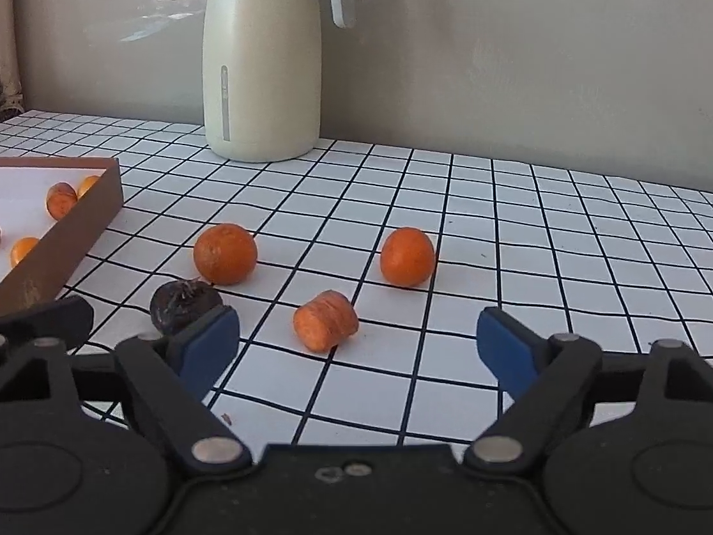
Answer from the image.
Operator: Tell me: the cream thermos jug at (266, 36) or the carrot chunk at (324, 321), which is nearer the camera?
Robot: Pretty sure it's the carrot chunk.
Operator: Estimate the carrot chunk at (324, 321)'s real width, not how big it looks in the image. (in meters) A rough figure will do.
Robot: Just about 0.04 m.
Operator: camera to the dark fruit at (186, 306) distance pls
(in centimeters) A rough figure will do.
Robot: Close to 25 cm.
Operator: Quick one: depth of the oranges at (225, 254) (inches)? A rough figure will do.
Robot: The camera is 12 in from the oranges at (225, 254).
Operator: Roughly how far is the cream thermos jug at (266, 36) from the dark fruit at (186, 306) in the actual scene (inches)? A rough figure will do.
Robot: That's roughly 12 in.
